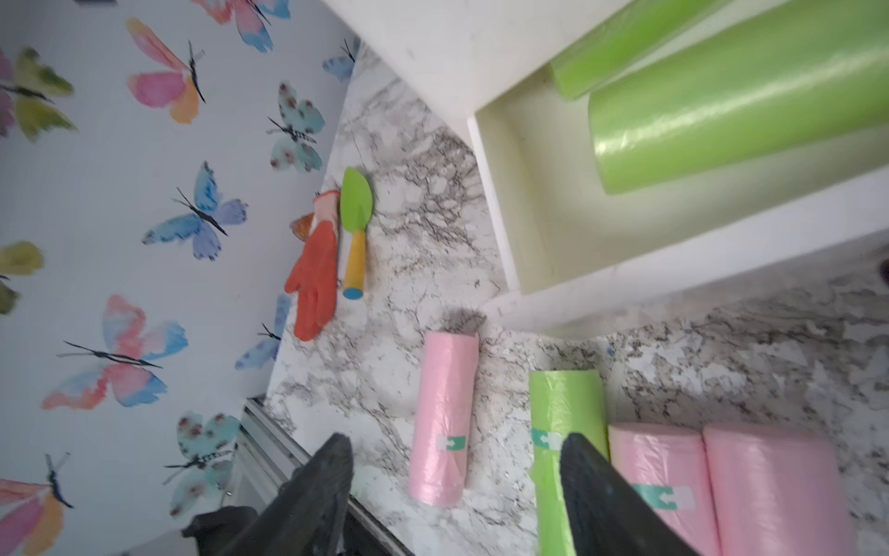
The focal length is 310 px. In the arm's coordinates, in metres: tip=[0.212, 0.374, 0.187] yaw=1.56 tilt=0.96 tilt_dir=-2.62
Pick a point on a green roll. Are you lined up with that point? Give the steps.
Green roll: pixel (567, 410)
Where the gripper would land if it went straight down: (576, 419)
Gap right in the picture ≈ -0.005 m
Gap up in the picture ≈ 0.005 m
Picture right, in the arm's axes = (cos(yaw), sin(yaw)) = (cos(1.56), sin(1.56)) = (0.011, 1.000)
Picture up, in the arm's axes = (-sin(yaw), cos(yaw)) = (-1.000, 0.011)
Move = gap right * picture right + gap up * picture up = -0.005 * (0.011, 1.000) + 0.005 * (-1.000, 0.011) = (-0.005, -0.005) m
Target = tip + move = (0.212, 0.374) + (-0.005, -0.005) = (0.207, 0.369) m
Distance to move = sqrt((-0.005)^2 + (-0.005)^2) = 0.007 m
Lined up (within 0.02 m)? 0.007 < 0.02, so yes
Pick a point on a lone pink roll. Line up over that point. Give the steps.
Lone pink roll: pixel (441, 420)
Where the gripper would land if it went straight down: (576, 419)
Gap right in the picture ≈ -0.110 m
Gap up in the picture ≈ -0.006 m
Picture right, in the arm's axes = (cos(yaw), sin(yaw)) = (cos(1.56), sin(1.56)) = (0.011, 1.000)
Picture up, in the arm's axes = (-sin(yaw), cos(yaw)) = (-1.000, 0.011)
Move = gap right * picture right + gap up * picture up = -0.110 * (0.011, 1.000) + (-0.006) * (-1.000, 0.011) = (0.005, -0.110) m
Target = tip + move = (0.212, 0.374) + (0.005, -0.110) = (0.217, 0.264) m
Distance to move = sqrt(0.005^2 + (-0.110)^2) = 0.110 m
Lined up already (within 0.02 m)? 0.110 >= 0.02, so no
